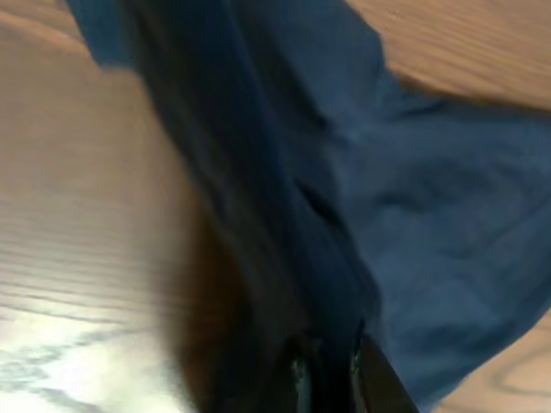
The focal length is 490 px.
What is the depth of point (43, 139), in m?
0.322
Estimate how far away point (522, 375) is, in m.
0.483
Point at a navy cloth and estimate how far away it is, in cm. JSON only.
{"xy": [415, 211], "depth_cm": 42.5}
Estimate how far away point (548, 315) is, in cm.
49.5
